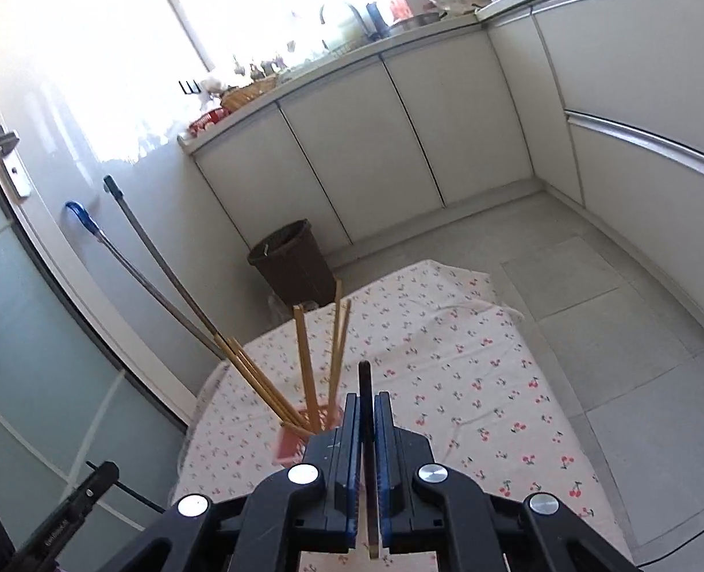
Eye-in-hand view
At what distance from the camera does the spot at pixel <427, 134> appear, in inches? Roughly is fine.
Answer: 47 inches
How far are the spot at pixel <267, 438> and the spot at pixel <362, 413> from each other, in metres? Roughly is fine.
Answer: 0.47 metres
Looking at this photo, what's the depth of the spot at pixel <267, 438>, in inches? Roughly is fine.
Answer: 20 inches
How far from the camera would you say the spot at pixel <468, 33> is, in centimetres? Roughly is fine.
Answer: 98 centimetres
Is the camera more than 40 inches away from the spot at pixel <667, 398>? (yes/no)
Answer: No
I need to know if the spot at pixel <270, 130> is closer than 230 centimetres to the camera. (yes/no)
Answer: Yes
